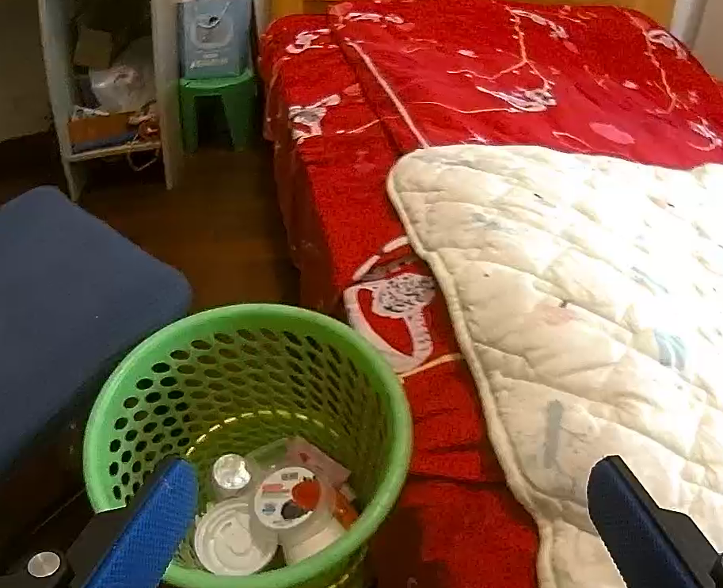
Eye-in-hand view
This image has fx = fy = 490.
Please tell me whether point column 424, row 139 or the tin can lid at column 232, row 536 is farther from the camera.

point column 424, row 139

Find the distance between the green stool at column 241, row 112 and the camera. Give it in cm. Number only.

159.4

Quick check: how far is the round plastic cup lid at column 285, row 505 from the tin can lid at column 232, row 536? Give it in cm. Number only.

8.0

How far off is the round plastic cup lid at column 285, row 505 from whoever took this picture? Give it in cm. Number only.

44.7

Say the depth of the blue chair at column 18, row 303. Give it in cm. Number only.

45.3

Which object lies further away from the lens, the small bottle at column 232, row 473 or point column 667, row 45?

point column 667, row 45

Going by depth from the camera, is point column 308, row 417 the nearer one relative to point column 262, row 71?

Yes

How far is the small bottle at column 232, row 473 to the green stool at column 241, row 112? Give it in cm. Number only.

141.0

